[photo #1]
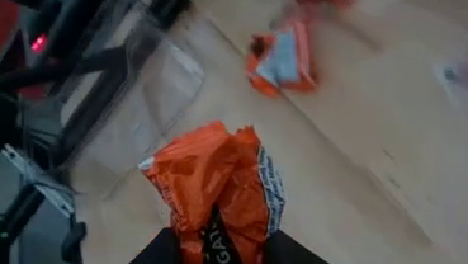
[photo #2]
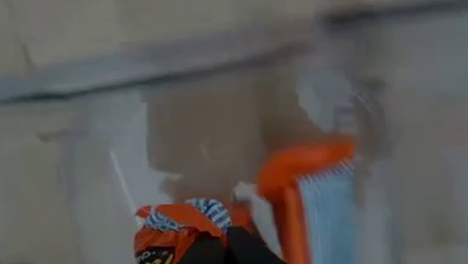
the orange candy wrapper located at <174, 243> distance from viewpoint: 110 millimeters.
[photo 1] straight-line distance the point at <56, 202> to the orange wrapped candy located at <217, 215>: 588 millimeters.
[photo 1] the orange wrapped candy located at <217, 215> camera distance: 91 millimeters.
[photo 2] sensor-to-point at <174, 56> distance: 178 millimeters.
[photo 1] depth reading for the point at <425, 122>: 296 millimeters.
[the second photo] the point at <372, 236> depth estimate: 182 millimeters.
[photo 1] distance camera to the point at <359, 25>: 372 millimeters.
